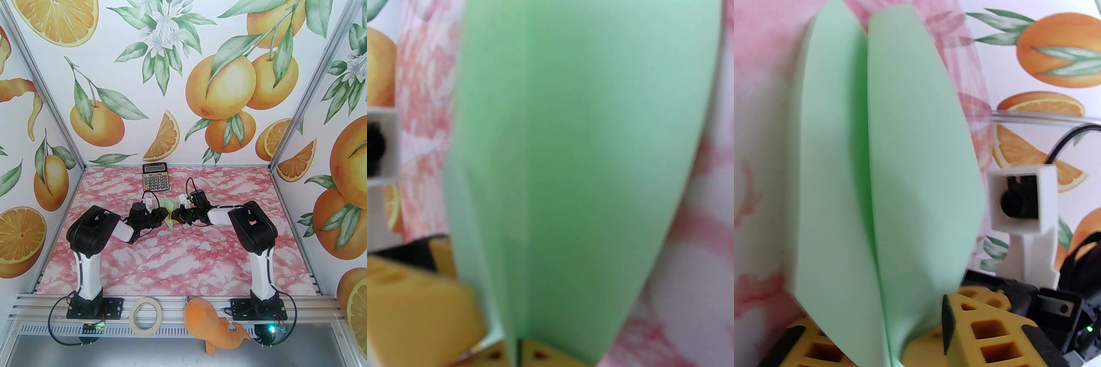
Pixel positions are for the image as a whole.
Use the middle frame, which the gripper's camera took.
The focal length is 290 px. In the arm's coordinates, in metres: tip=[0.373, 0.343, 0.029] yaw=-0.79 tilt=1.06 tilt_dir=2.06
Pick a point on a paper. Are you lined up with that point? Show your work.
Paper: at (571, 175)
Going straight down, the gripper lands at: (528, 357)
Gap right in the picture ≈ 0.006 m
Gap up in the picture ≈ 0.060 m
Picture right, in the arm's axes = (cos(yaw), sin(yaw)) = (cos(-0.79), sin(-0.79)) = (0.704, -0.710)
Picture up, in the arm's axes = (-sin(yaw), cos(yaw)) = (0.710, 0.704)
Move = gap right × picture right + gap up × picture up = 0.006 × (0.704, -0.710) + 0.060 × (0.710, 0.704) = (0.047, 0.038) m
Goal = tip + move = (0.373, 0.343) + (0.047, 0.038) = (0.420, 0.381) m
Distance to move = √(0.047² + 0.038²) = 0.060 m
Lined up (within 0.02 m)? 0.060 ≥ 0.02, so no
